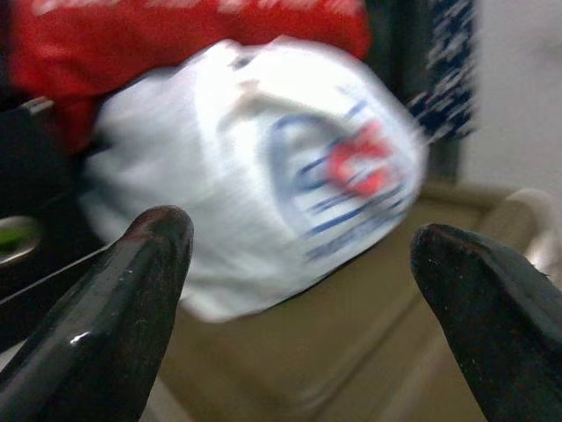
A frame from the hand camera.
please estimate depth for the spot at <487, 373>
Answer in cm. around 7.1cm
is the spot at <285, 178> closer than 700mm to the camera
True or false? true
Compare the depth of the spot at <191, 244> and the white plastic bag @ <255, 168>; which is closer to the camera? the spot at <191, 244>
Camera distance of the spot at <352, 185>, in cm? around 33.5cm
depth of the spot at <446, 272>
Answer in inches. around 3.4in
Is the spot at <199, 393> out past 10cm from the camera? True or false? true
